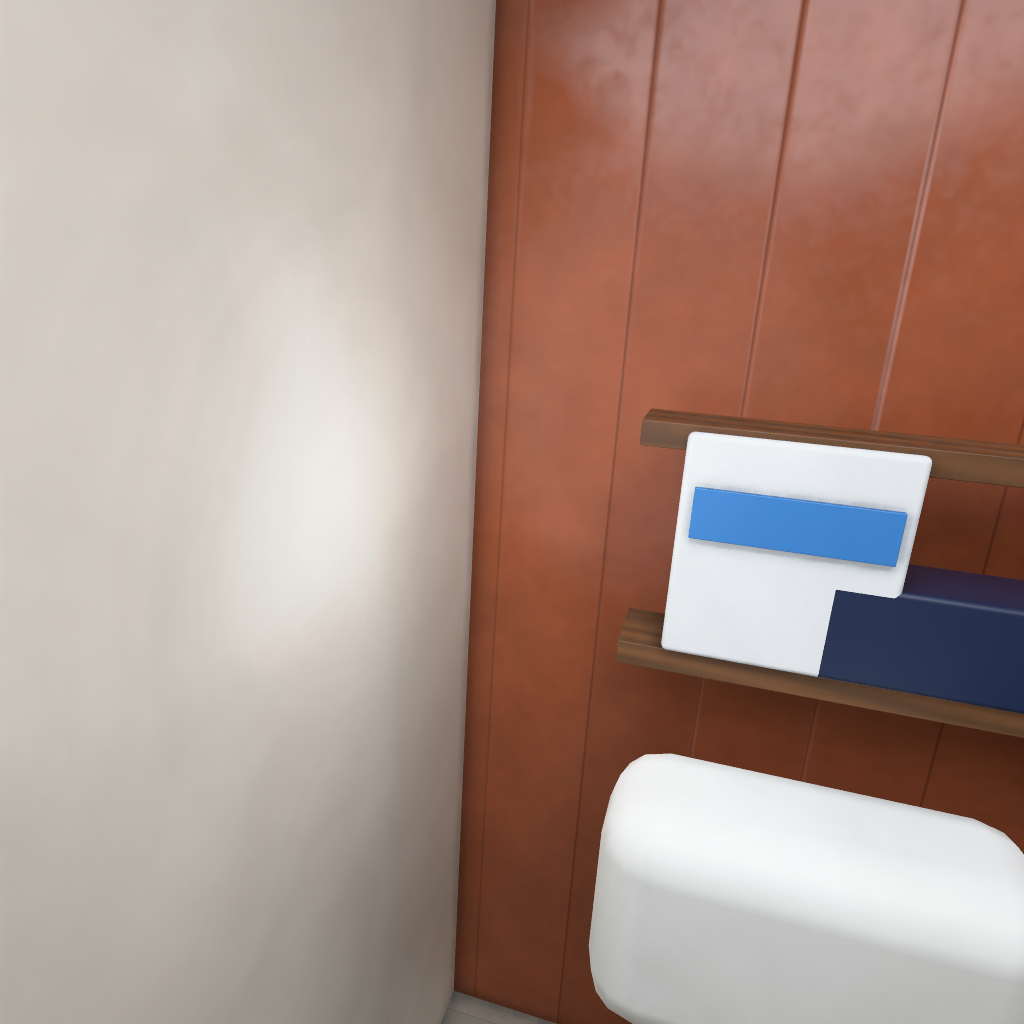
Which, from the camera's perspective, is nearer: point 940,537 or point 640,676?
point 940,537

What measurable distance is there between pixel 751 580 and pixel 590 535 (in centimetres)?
41.1

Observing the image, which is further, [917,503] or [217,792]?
[917,503]

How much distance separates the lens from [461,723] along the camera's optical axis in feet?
5.383

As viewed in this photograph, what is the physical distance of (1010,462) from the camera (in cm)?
97.8

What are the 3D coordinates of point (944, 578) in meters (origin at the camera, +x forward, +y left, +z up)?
(1.119, -0.664, -0.102)

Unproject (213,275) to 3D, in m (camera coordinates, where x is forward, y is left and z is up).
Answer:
(0.665, 0.272, 0.216)

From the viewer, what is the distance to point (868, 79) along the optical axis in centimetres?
112.8

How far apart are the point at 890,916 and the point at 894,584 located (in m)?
0.431

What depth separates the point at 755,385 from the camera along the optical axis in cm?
129.6

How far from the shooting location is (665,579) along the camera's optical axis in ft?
4.727

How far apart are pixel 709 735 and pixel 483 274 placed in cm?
102.7

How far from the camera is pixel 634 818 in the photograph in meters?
0.976

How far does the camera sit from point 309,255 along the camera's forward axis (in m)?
0.809

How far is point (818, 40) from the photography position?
3.717 ft

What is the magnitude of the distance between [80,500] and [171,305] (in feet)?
0.600

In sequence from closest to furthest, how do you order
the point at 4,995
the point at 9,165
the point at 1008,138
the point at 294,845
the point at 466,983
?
the point at 9,165 → the point at 4,995 → the point at 294,845 → the point at 1008,138 → the point at 466,983

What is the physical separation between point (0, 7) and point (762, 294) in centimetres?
109.7

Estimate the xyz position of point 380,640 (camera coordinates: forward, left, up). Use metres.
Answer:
(1.142, 0.206, -0.201)

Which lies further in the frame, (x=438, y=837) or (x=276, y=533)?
(x=438, y=837)

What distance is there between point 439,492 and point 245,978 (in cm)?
75.8

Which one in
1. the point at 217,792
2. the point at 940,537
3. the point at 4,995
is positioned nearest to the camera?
the point at 4,995

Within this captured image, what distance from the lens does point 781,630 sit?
44.00 inches
